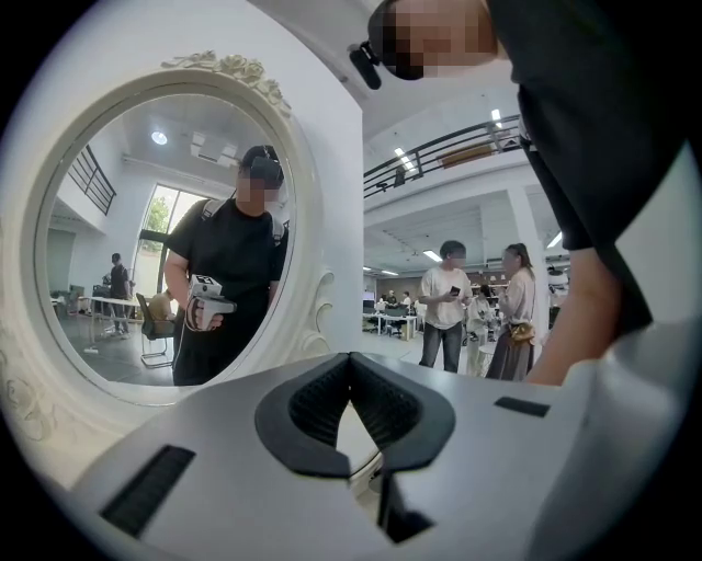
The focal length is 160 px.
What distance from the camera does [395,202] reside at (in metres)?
2.388

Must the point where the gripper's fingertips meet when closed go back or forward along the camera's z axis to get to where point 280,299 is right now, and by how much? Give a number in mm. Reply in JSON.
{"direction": "forward", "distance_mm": 162}

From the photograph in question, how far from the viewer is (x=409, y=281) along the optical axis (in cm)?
494.0

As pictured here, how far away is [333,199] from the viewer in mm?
381

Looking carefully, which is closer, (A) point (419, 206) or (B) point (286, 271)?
(B) point (286, 271)

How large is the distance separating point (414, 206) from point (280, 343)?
8.113 ft

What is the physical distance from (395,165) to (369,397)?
3.597 meters

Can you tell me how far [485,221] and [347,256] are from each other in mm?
3023

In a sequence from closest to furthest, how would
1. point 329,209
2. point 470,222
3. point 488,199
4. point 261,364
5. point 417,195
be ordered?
point 261,364 < point 329,209 < point 488,199 < point 417,195 < point 470,222

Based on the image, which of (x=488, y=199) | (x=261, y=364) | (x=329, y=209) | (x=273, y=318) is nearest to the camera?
(x=261, y=364)

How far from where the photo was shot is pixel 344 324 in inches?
15.22

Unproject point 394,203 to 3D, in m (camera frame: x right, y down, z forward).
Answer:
(0.684, -1.170, 2.404)

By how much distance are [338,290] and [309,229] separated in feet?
0.487

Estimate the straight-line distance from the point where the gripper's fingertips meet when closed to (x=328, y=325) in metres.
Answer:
0.232

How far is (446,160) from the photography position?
79.32 inches

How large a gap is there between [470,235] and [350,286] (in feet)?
11.950

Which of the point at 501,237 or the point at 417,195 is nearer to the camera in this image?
the point at 417,195

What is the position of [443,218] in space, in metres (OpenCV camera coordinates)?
(1.554, -0.995, 2.460)

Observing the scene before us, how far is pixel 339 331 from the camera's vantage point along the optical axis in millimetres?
365

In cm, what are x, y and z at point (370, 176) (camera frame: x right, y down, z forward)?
(40.3, -206.7, 305.2)

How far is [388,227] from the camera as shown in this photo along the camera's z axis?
9.399ft

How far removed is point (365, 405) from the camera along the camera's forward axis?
0.086 m

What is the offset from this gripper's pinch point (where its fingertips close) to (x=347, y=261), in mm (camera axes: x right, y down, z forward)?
(-16, -96, 304)

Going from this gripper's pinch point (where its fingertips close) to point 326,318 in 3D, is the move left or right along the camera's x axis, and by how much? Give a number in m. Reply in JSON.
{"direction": "left", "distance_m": 0.056}

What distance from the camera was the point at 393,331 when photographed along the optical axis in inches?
203.03

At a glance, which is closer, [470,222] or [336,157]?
[336,157]

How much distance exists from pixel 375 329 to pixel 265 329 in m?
5.543
